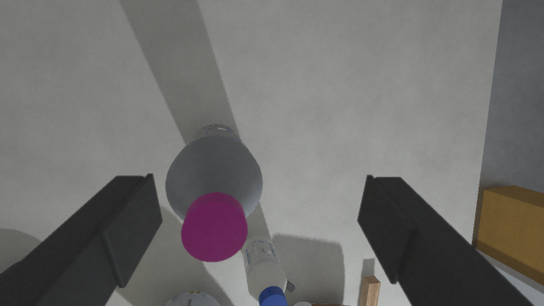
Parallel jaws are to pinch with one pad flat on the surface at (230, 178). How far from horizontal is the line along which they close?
26 deg
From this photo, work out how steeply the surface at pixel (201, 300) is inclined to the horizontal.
80 deg
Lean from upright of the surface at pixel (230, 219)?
90 deg
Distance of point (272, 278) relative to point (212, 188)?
19.7 cm
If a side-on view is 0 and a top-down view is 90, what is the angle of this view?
73 deg
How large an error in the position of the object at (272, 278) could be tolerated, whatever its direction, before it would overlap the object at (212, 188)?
10.7 cm
